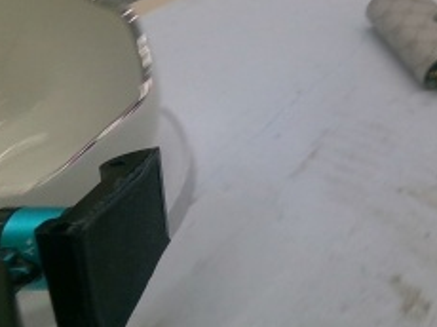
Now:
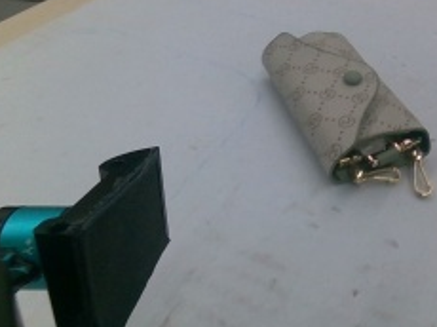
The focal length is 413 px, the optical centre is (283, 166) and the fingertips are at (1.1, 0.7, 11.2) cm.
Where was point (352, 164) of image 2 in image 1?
out of view
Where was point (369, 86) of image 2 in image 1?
out of view
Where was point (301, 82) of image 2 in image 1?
[400, 21]
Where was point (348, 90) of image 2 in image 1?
out of view
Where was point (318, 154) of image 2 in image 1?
[413, 68]
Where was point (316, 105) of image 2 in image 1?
[413, 34]
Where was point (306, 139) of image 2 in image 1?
[403, 61]
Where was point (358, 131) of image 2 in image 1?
out of view
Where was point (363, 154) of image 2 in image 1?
out of view
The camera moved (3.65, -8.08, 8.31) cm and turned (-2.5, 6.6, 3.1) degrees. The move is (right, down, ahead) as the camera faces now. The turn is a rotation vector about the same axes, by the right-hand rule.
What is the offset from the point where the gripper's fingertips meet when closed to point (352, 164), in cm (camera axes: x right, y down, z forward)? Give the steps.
Same point in image 1: out of view, so can't triangulate
Depth ≈ 21.4 cm
Right of the camera = (x - centre x) * depth / focal length = (352 - 283) * 21.4 / 413 = 3.6 cm
Down from the camera = (y - centre y) * depth / focal length = (164 - 166) * 21.4 / 413 = -0.1 cm
From the fingertips = (right, down, depth) - fingertips = (3.6, -0.1, 21.4) - (1.1, 0.7, 11.2) = (2.5, -0.8, 10.2) cm
Between the fingers? no
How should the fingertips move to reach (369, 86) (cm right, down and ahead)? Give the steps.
Same point in image 1: out of view, so can't triangulate
Depth ≈ 21.8 cm
Right of the camera = (x - centre x) * depth / focal length = (369 - 283) * 21.8 / 413 = 4.5 cm
Down from the camera = (y - centre y) * depth / focal length = (86 - 166) * 21.8 / 413 = -4.2 cm
From the fingertips = (right, down, depth) - fingertips = (4.5, -4.2, 21.8) - (1.1, 0.7, 11.2) = (3.4, -4.9, 10.6) cm
Between the fingers? no
